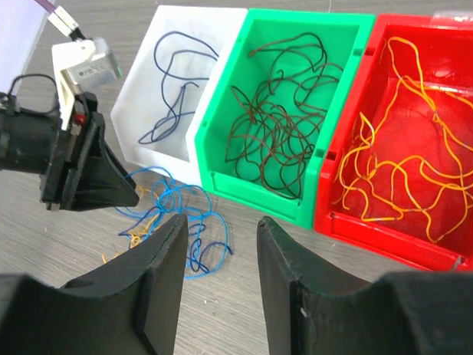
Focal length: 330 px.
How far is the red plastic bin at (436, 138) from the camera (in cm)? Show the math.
True size ~ 17.7 cm
Opposite edges: (403, 262), (466, 27)
Size in the image = sqrt((466 - 403)**2 + (262 - 27)**2) = 243 px
Depth = focal length * true size / size in the image = 330 * 17.7 / 243 = 24.0 cm
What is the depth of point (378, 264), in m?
0.29
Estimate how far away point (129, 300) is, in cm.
6.3
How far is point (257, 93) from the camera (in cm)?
36.1
